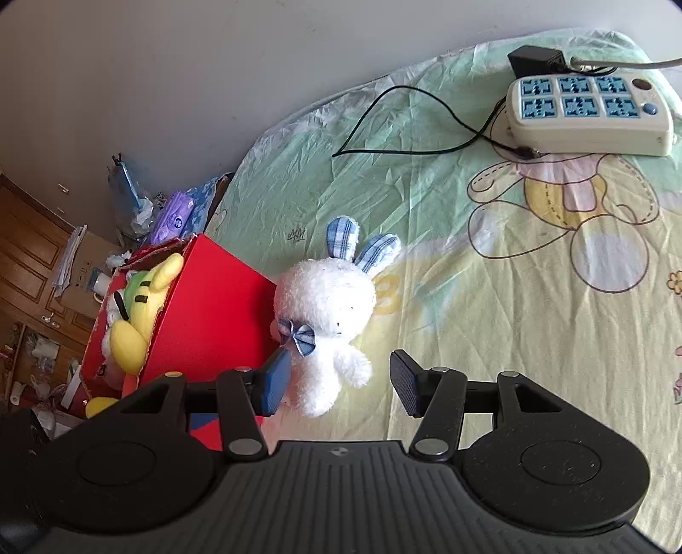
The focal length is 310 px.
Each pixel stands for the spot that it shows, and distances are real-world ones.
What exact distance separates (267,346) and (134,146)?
964mm

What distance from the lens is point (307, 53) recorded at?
0.473 m

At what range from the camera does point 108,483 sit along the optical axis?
0.119 ft

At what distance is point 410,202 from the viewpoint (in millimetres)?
307

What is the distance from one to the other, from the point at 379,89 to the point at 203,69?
1.313ft

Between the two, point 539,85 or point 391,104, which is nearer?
point 539,85

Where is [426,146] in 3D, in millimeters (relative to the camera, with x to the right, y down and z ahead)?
(97, -149, 334)

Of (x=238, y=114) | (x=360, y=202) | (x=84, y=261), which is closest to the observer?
(x=360, y=202)

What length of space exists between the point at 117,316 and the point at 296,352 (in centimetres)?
27.4

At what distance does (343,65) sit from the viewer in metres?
0.481

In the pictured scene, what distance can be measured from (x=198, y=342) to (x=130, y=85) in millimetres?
793

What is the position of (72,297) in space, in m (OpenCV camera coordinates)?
(-1.189, 0.092, 1.034)

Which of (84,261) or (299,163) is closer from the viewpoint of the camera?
(299,163)

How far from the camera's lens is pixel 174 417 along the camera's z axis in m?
0.062

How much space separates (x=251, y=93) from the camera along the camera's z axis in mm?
587

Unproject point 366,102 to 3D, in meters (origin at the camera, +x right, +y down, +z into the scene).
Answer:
(0.041, -0.285, 0.464)

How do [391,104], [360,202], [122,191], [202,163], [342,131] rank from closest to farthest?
1. [360,202]
2. [391,104]
3. [342,131]
4. [202,163]
5. [122,191]

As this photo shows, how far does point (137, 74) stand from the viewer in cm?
55.2

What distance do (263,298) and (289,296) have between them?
76 millimetres

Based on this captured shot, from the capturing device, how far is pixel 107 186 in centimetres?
112.9

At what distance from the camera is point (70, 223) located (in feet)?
6.204

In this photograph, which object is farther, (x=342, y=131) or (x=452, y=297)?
(x=342, y=131)

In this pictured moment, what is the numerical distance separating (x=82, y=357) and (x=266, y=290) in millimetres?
2788
